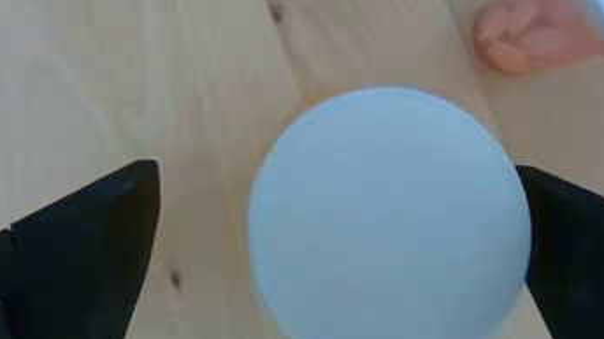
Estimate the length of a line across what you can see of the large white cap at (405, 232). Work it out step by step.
True size: about 4.3 cm
Edges: (248, 232), (529, 232)
Apparent size = 529 - 248 = 281 px
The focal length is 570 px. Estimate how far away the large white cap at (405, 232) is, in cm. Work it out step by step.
Distance = focal length * true size / apparent size = 570 * 4.3 / 281 = 8.7 cm
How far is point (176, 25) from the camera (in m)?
0.155
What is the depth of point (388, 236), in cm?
8.6
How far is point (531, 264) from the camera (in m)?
0.096
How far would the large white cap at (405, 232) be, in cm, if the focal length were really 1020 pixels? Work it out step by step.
Distance = focal length * true size / apparent size = 1020 * 4.3 / 281 = 15.6 cm
